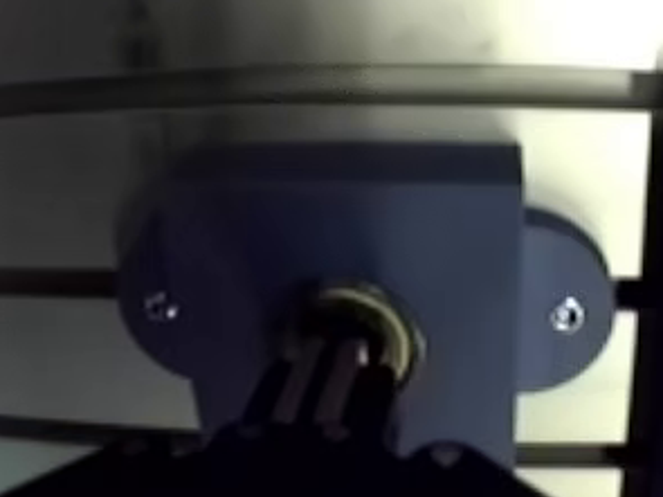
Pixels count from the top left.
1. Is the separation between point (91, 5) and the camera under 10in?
Yes.
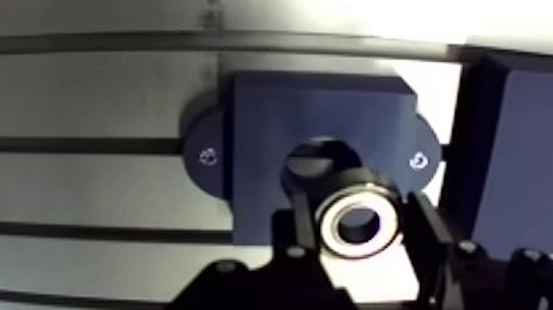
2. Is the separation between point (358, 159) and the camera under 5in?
No.
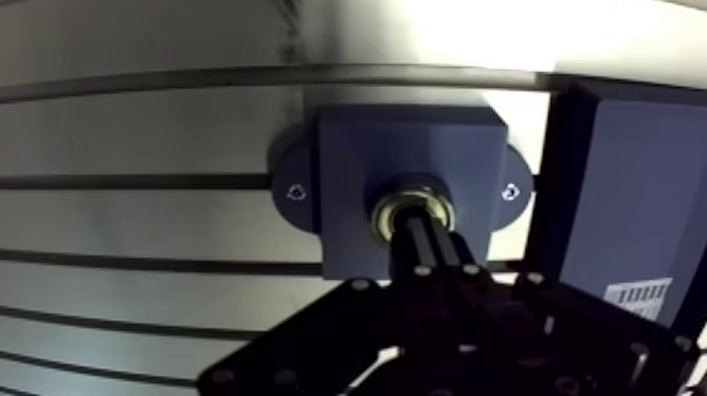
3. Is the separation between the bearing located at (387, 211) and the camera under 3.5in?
No.
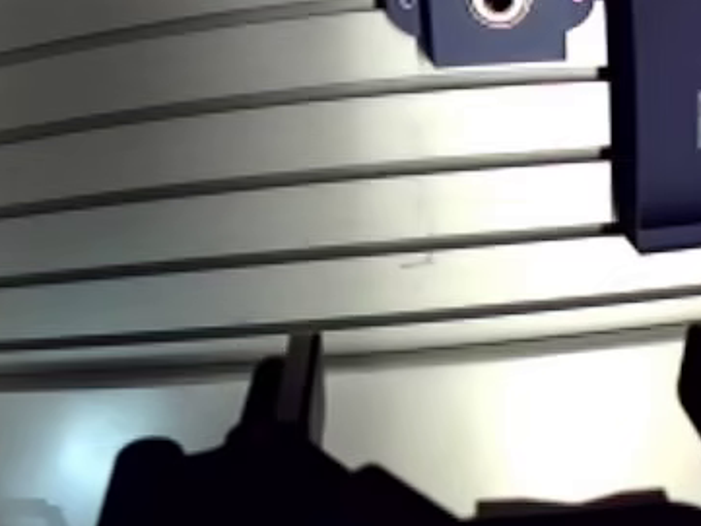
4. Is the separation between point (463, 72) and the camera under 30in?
Yes.
